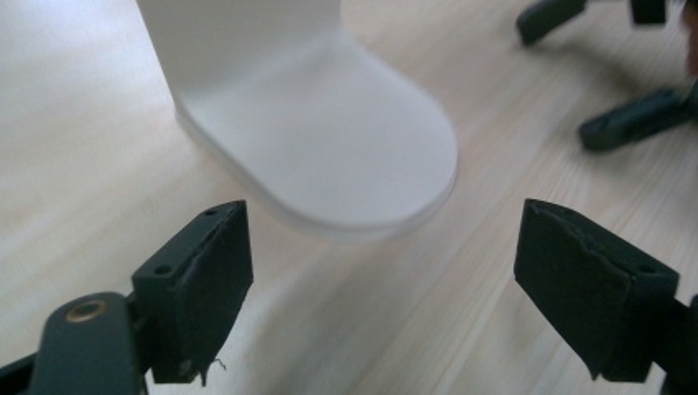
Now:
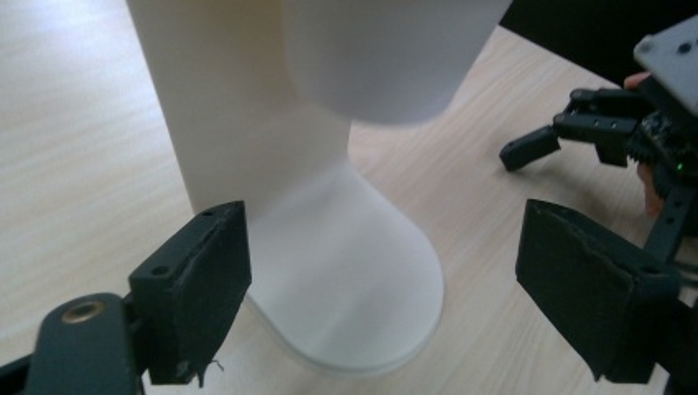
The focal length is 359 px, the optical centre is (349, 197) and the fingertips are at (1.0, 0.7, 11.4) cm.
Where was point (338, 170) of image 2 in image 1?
[331, 39]
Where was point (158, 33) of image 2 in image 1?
out of view
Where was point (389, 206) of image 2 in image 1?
[394, 72]
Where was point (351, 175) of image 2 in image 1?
[349, 44]
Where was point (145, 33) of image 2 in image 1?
out of view
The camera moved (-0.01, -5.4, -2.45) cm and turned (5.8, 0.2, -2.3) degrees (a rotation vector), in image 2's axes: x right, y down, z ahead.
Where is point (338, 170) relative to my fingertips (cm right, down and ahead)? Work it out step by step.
In image 1: (331, 39)
Lens distortion: small
Corrected for the turn = (331, 39) rotated by (-5.8, -0.2, 2.3) degrees = (336, 80)
Disparity in y = 80 - 170 = -90 px
Pixels from centre = 80 - 197 = -117 px
Depth = (focal length * move down - pixels from centre * move ahead) / disparity = (359 * (-5.4) - (-117) * (-2.45)) / (-90) = (-1938.6 - 286.65) / (-90) = -2225.25 / (-90) = 24.7 cm
Right of the camera = (x - centre x) * depth / focal length = (338 - 349) * 24.7 / 359 = -0.8 cm
Down from the camera = (y - centre y) * depth / focal length = (170 - 197) * 24.7 / 359 = -1.9 cm
Offset = (right, down, depth) - fingertips = (-0.8, -1.9, 24.7) - (1.0, 0.7, 11.4) = (-1.8, -2.6, 13.3) cm
Would closing now pinch that exact spot? no
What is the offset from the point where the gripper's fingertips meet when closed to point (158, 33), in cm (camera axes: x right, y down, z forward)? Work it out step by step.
In image 1: out of view, so can't triangulate
Depth: about 12.0 cm
Right of the camera = (x - centre x) * depth / focal length = (158 - 349) * 12.0 / 359 = -6.4 cm
Down from the camera = (y - centre y) * depth / focal length = (33 - 197) * 12.0 / 359 = -5.5 cm
Offset = (right, down, depth) - fingertips = (-6.4, -5.5, 12.0) - (1.0, 0.7, 11.4) = (-7.4, -6.2, 0.6) cm
Would closing now pinch that exact spot? no
